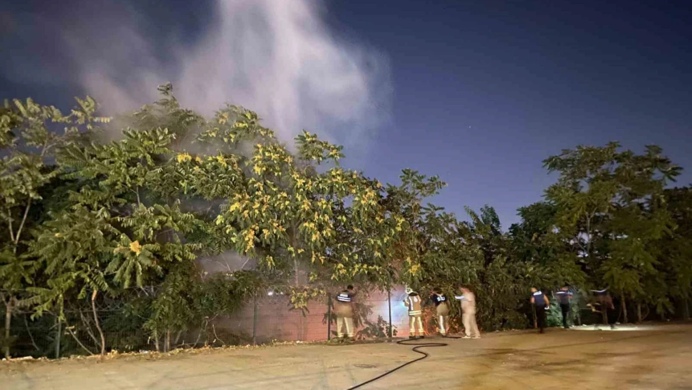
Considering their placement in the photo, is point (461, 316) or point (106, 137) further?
point (461, 316)

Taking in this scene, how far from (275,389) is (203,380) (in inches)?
61.5

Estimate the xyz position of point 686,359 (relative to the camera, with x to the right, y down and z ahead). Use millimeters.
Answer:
(7290, 3515, 11117)

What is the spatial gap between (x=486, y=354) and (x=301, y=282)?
20.2 ft

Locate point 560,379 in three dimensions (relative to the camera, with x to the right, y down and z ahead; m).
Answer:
(3.75, 3.22, 9.08)

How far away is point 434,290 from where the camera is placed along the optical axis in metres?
17.8

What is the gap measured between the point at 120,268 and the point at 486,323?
13356mm

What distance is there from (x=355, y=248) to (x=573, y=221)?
407 inches

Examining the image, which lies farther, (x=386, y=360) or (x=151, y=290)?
(x=151, y=290)

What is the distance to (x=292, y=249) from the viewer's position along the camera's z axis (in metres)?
15.1

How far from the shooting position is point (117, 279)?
40.7ft

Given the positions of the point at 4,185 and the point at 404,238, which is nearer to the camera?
the point at 4,185

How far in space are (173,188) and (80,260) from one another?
9.99 feet

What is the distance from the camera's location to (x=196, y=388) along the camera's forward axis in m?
8.13

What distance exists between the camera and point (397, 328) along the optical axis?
18203 mm

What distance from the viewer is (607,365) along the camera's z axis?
34.2 ft

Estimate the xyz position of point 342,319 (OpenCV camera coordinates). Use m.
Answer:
(-0.11, 3.81, 15.92)

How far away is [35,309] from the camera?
1198 centimetres

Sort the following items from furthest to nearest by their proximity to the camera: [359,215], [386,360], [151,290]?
[359,215]
[151,290]
[386,360]

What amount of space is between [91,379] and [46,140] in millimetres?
7157

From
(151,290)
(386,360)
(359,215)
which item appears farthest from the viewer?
(359,215)

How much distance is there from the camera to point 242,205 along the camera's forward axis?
14.3 meters

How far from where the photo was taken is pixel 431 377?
30.3 ft
